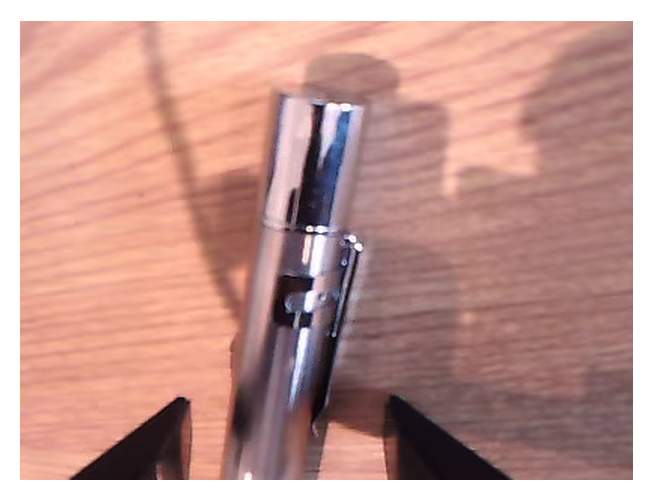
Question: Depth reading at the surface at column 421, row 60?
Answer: Roughly 11.7 centimeters from the viewpoint.

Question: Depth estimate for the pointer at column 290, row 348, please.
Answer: Somewhere near 12.1 centimeters.

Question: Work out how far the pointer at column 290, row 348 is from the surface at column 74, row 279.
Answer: It comes to 6.1 centimeters.

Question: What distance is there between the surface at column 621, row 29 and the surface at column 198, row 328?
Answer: I'd say 9.5 centimeters.

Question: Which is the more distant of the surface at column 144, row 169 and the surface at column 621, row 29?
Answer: The surface at column 144, row 169 is further away.

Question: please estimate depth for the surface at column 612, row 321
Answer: It's 11.8 centimeters away.

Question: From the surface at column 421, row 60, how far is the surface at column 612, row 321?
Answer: I get 5.4 centimeters.

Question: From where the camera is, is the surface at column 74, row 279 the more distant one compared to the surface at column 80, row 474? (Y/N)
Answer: Y

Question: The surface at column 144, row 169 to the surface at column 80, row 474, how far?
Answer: Around 6.6 centimeters.

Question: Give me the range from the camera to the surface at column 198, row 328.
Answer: It's 14.5 centimeters away.

